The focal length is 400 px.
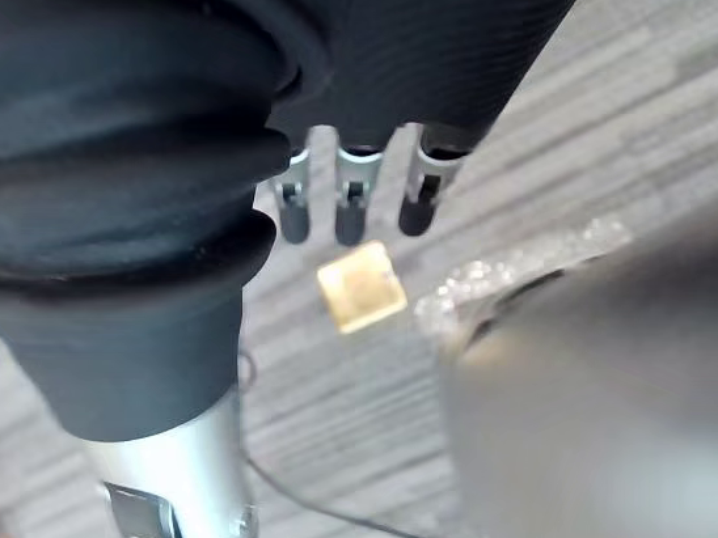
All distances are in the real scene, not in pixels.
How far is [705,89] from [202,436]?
71.4cm

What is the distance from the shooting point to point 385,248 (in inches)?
24.10

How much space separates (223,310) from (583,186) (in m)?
0.603

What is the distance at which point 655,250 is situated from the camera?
0.086 metres

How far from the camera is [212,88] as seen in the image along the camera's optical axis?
4.7 cm

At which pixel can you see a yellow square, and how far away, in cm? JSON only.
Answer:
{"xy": [360, 286], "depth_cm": 61.6}

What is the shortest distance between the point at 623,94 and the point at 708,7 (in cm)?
15.9

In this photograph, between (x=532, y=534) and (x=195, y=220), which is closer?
(x=195, y=220)

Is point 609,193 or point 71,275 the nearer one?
point 71,275

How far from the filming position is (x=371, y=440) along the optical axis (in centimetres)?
58.9

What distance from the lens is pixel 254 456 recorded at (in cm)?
62.0

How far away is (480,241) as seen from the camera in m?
0.579

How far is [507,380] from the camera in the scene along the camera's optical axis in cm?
11.0

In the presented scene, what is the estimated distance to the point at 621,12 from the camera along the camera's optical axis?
56.5cm

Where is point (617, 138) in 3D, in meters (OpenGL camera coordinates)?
(0.344, 0.175, -0.549)

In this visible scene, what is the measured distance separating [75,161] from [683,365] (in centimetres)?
8.8

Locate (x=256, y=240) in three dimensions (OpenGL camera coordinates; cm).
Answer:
(-1.6, 0.5, -6.3)

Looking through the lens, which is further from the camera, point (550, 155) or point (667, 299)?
point (550, 155)
